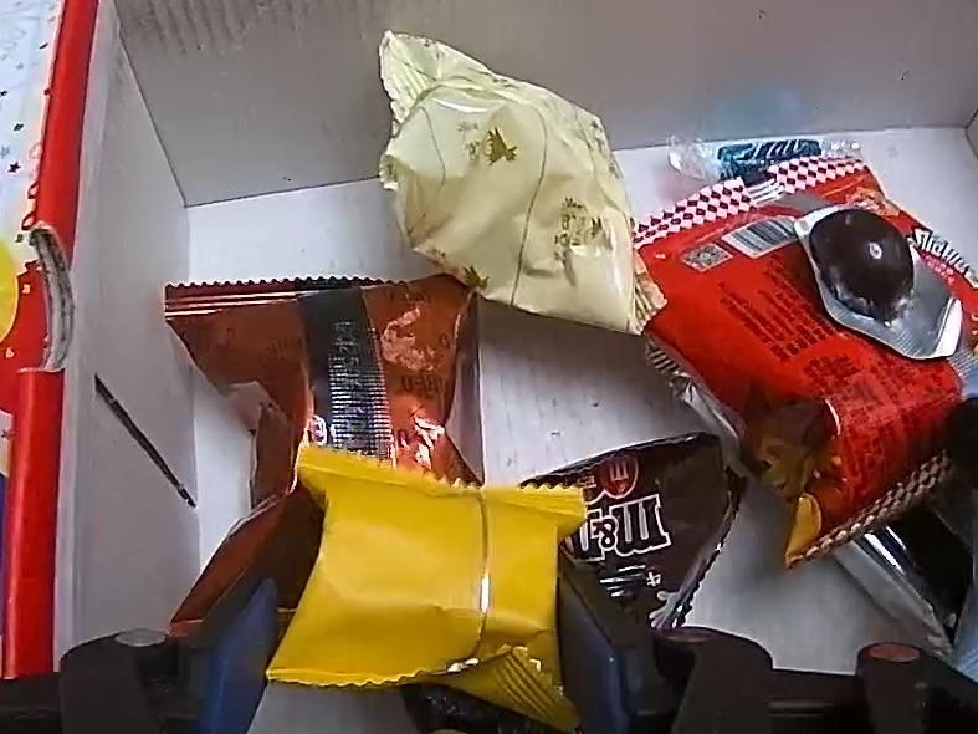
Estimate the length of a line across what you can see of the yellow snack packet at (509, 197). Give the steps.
Actual size ≈ 5.1 cm
Endpoints: (471, 285), (555, 93)
Size in the image = √((555 − 471)² + (285 − 93)²) = 210 px
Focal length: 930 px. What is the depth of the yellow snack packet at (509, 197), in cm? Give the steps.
Depth = focal length × actual size / size in the image = 930 × 5.1 / 210 = 22.6 cm
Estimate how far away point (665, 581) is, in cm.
19.5
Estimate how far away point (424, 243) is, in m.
0.22
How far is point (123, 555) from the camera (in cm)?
17.1
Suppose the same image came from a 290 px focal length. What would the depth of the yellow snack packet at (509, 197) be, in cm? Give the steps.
Depth = focal length × actual size / size in the image = 290 × 5.1 / 210 = 7.0 cm
